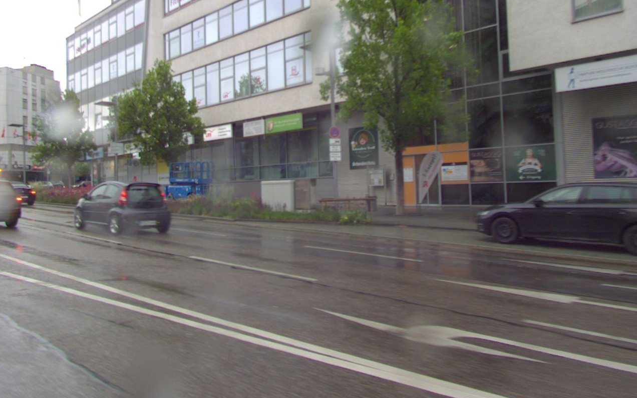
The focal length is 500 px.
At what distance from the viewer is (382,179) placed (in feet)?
88.3

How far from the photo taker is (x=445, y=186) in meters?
24.7

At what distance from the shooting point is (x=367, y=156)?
91.0ft

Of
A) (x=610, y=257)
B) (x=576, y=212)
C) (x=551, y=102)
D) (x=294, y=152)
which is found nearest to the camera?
(x=610, y=257)

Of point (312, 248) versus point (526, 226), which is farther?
point (312, 248)

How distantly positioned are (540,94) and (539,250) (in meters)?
15.9

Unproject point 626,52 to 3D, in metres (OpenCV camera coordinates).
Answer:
(11.09, -5.19, 19.00)

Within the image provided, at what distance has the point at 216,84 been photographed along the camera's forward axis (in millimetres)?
34512

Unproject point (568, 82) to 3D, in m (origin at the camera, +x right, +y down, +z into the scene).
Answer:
(9.42, -4.32, 19.75)

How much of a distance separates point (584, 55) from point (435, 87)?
17.7ft

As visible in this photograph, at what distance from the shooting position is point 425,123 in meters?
19.2

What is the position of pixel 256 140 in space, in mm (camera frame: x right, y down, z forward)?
(-4579, -4094, 35879)

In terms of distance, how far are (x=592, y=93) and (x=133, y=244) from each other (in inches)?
721

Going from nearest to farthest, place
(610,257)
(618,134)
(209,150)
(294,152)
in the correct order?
(610,257)
(618,134)
(294,152)
(209,150)

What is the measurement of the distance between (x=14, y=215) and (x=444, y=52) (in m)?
14.5

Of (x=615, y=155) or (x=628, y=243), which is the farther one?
(x=615, y=155)

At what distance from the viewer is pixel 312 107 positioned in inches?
1111

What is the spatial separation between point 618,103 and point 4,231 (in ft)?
71.3

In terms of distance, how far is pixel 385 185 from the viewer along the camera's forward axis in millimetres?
26642

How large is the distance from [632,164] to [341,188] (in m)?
13.9

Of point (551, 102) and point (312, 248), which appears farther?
point (551, 102)

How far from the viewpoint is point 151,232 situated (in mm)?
12338

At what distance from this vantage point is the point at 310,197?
18.5 m
